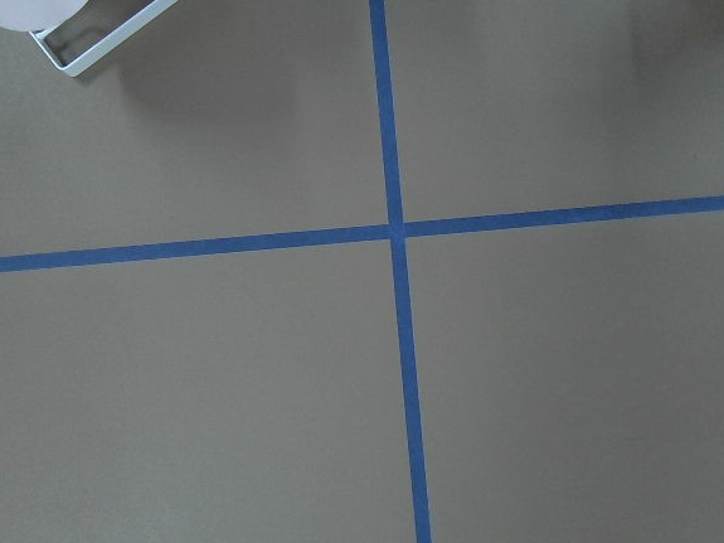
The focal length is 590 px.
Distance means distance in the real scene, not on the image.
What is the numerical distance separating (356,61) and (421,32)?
0.154ft

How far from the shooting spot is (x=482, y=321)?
39.0 cm

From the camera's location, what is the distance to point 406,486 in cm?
39.1

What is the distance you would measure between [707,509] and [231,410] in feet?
1.072

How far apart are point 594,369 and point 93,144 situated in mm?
365

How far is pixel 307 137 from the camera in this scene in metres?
0.389

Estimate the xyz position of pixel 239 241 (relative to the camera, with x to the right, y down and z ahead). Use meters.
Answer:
(-0.081, -0.020, 0.390)

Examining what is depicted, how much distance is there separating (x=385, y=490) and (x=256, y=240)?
0.188 metres

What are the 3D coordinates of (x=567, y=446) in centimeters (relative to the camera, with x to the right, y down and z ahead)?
(13.7, 11.7, 38.9)

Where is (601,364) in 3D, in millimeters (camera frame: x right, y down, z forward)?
(160, 63, 389)

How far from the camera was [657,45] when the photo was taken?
15.23 inches

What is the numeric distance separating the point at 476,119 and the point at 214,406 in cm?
25.8

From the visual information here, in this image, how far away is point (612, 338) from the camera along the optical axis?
0.389m

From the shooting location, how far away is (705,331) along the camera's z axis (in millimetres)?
388

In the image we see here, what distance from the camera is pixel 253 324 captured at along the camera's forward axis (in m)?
0.391

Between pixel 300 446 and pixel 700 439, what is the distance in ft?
0.883

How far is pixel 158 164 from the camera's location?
390mm

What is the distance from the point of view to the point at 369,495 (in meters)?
0.391
